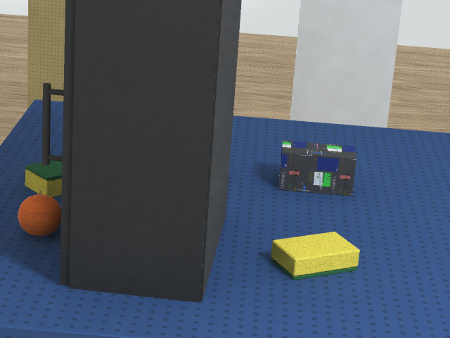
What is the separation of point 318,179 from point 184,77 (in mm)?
587

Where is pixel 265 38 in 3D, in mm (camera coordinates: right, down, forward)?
(225, -726, 6278)

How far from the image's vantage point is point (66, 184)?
5.042 feet

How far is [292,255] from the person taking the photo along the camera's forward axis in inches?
65.29

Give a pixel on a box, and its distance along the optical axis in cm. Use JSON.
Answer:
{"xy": [317, 167], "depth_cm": 198.4}

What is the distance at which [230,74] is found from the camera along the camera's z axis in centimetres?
168.5

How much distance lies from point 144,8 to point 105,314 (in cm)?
41.2

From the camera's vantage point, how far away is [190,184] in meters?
1.514

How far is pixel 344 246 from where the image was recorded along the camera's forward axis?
1700mm

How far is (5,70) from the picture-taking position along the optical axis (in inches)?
209.47

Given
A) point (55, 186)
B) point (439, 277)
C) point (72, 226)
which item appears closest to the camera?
point (72, 226)

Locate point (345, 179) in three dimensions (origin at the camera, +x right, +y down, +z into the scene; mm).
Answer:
(213, 19, 1988)

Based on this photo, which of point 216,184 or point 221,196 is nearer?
point 216,184

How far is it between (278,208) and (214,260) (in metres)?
0.251

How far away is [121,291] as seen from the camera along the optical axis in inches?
62.13

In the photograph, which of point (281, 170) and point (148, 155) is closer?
point (148, 155)

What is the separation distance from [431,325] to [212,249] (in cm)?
33.8

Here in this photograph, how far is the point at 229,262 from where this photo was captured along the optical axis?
1703 mm
